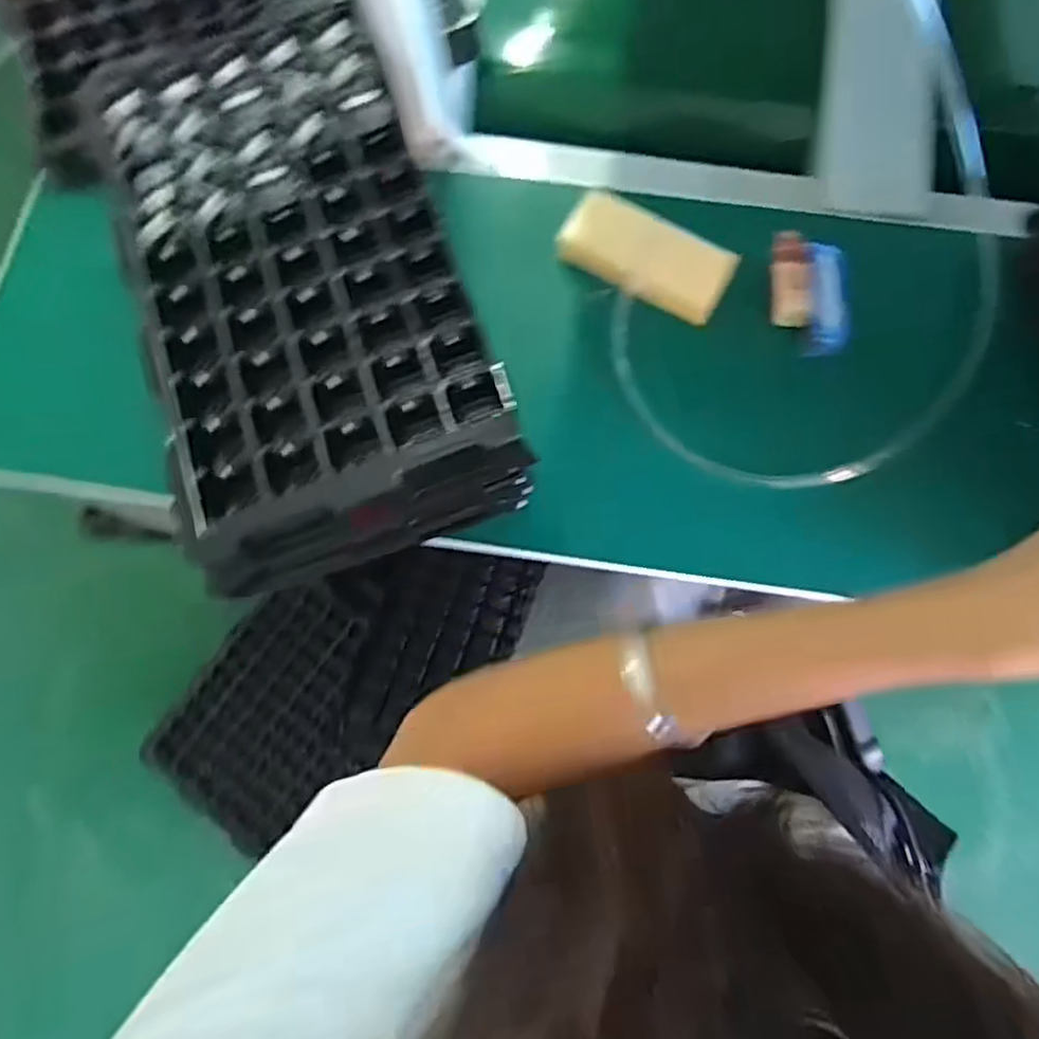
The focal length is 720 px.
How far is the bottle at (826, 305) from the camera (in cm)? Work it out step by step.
Edges: (829, 244), (828, 355)
Actual span ≈ 8.2 cm
Apparent span = √((829 - 828)² + (355 - 244)²) = 111 px
Depth = focal length · actual span / apparent span = 720 · 8.2 / 111 = 53.2 cm
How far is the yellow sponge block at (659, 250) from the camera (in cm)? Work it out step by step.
Edges: (567, 217), (723, 295)
Actual span ≈ 12.7 cm
Apparent span = √((723 - 567)² + (295 - 217)²) = 174 px
Depth = focal length · actual span / apparent span = 720 · 12.7 / 174 = 52.6 cm
